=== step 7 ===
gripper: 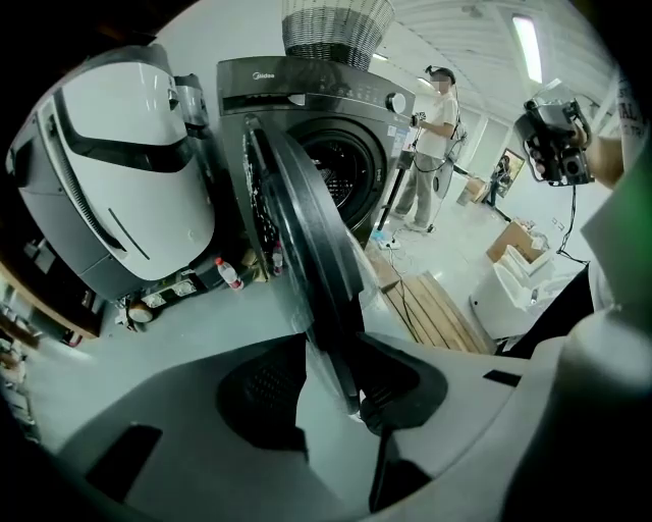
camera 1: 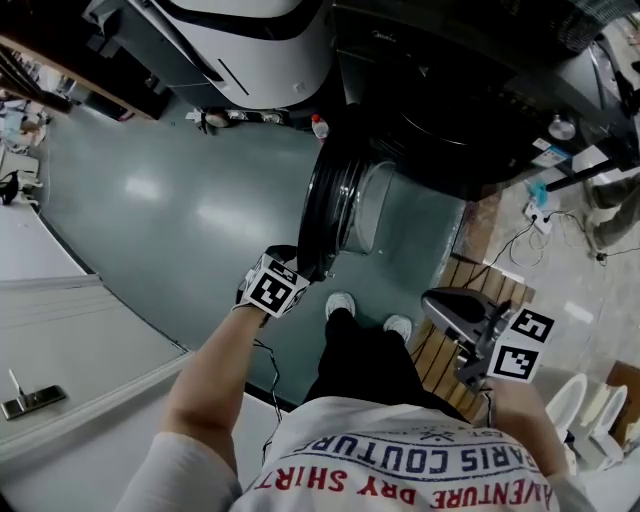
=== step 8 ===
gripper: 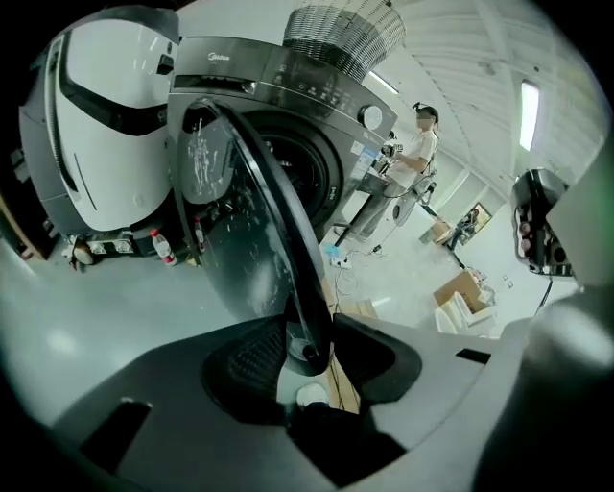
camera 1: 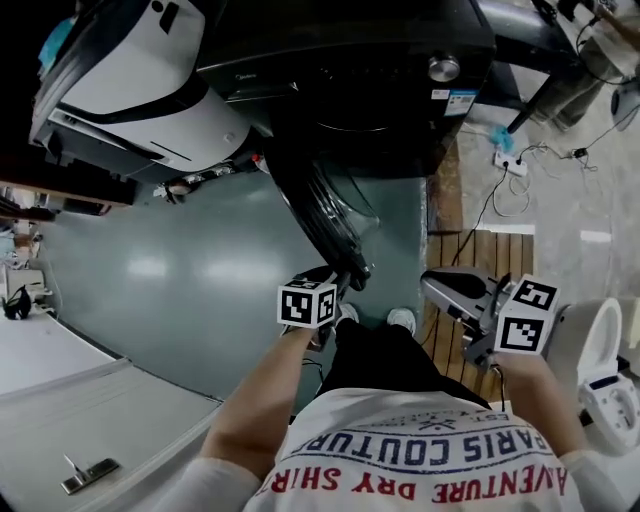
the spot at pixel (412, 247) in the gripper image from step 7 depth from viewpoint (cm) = 150.0
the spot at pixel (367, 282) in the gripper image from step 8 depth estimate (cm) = 140.9
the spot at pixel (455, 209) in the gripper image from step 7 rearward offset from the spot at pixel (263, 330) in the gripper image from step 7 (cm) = 169.7
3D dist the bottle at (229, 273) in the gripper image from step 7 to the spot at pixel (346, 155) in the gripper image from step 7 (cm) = 68.3
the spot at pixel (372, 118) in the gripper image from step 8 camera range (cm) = 28.6
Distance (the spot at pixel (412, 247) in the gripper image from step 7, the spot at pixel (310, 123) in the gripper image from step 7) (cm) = 153.3
